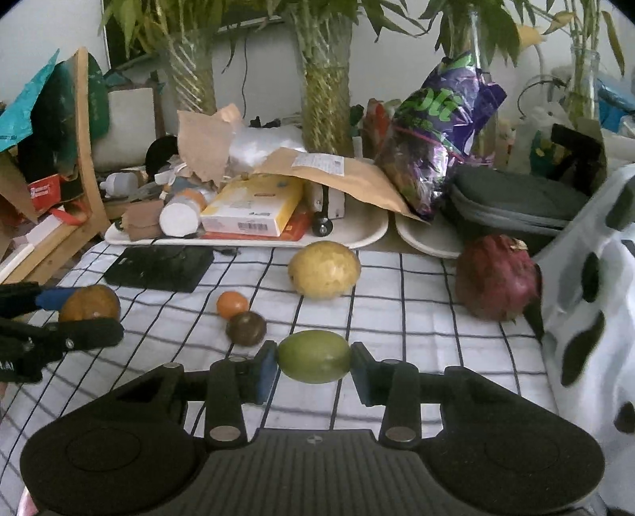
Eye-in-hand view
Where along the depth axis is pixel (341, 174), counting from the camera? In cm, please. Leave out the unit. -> 32.0
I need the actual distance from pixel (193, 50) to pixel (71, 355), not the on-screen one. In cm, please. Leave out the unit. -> 47.2
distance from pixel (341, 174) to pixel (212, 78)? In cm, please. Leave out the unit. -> 32.3
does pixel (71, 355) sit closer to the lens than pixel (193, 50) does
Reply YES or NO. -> YES.
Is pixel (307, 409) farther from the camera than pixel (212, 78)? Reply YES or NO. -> NO.
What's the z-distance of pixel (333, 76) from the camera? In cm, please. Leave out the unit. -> 35.9
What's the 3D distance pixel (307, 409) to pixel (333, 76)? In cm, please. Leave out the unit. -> 39.7
